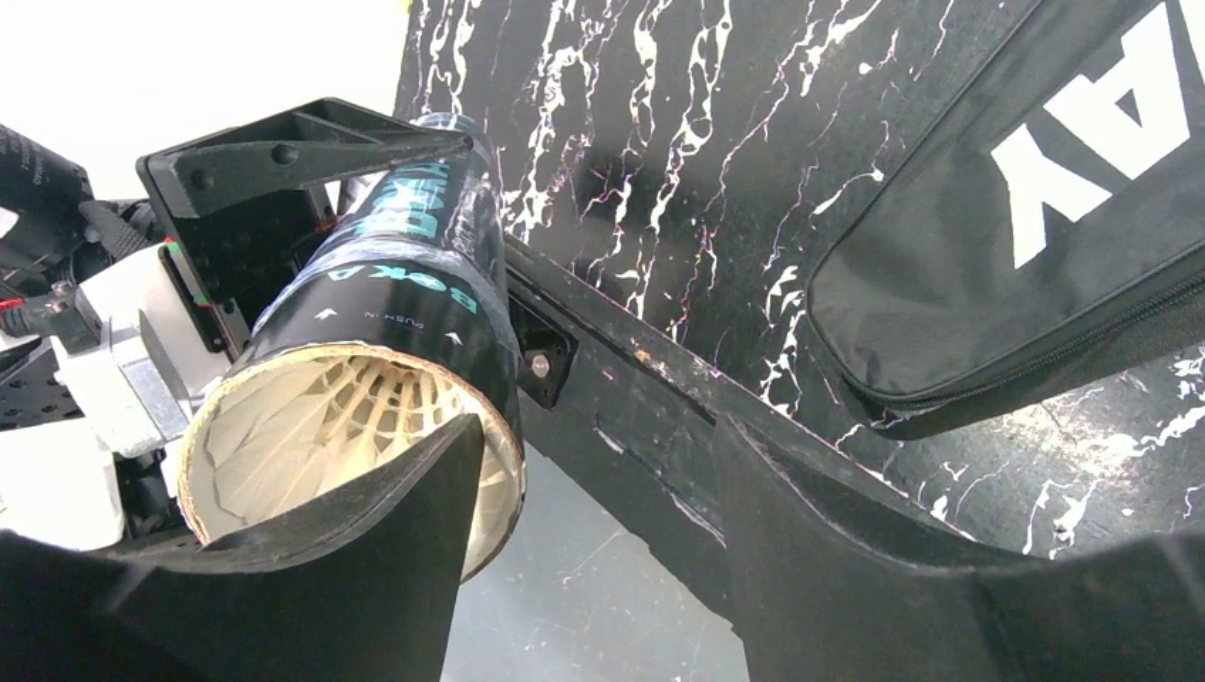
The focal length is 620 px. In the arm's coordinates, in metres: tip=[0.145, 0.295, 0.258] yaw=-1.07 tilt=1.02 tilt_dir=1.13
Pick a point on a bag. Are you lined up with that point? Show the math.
Bag: at (1006, 284)
Spot straight below the gripper: (596, 429)
Gap right in the picture ≈ 0.039 m
Gap up in the picture ≈ 0.037 m
Picture right, in the arm's axes = (cos(yaw), sin(yaw)) = (cos(-1.07), sin(-1.07)) = (0.480, -0.877)
Picture up, in the arm's axes = (-sin(yaw), cos(yaw)) = (0.877, 0.480)
Move = gap right * picture right + gap up * picture up = 0.039 * (0.480, -0.877) + 0.037 * (0.877, 0.480) = (0.051, -0.016) m
Goal = tip + move = (0.145, 0.295) + (0.051, -0.016) = (0.196, 0.279) m
Length of the move = sqrt(0.051^2 + (-0.016)^2) = 0.053 m
Lined up (within 0.02 m)? 0.053 >= 0.02, so no
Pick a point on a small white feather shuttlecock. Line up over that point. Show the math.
Small white feather shuttlecock: at (324, 411)
Spot straight below the gripper: (596, 429)
Gap right in the picture ≈ -0.044 m
Gap up in the picture ≈ 0.005 m
Picture right, in the arm's axes = (cos(yaw), sin(yaw)) = (cos(-1.07), sin(-1.07)) = (0.480, -0.877)
Picture up, in the arm's axes = (-sin(yaw), cos(yaw)) = (0.877, 0.480)
Move = gap right * picture right + gap up * picture up = -0.044 * (0.480, -0.877) + 0.005 * (0.877, 0.480) = (-0.017, 0.041) m
Goal = tip + move = (0.145, 0.295) + (-0.017, 0.041) = (0.128, 0.336) m
Length of the move = sqrt((-0.017)^2 + 0.041^2) = 0.044 m
Lined up before the move (within 0.02 m)? 0.044 >= 0.02, so no
